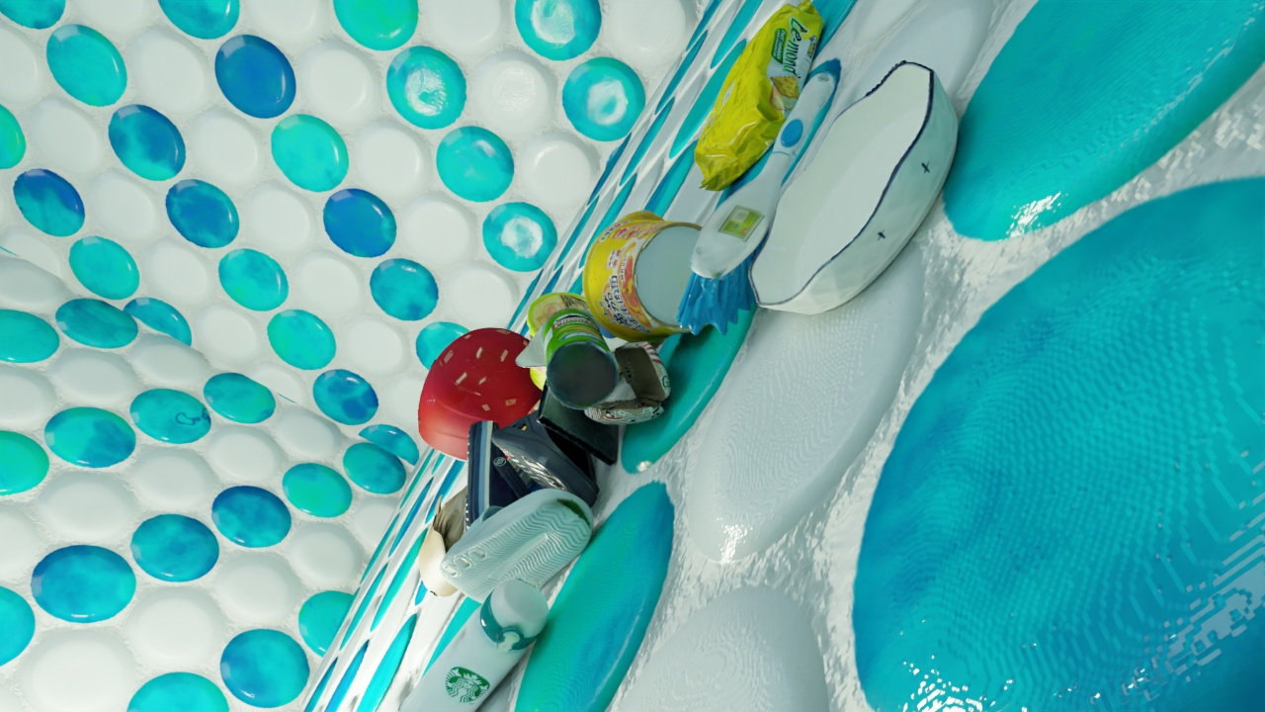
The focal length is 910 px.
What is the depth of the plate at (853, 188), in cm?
67.0
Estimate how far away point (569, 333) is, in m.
1.163
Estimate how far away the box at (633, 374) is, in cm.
93.8
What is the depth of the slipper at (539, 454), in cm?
103.3
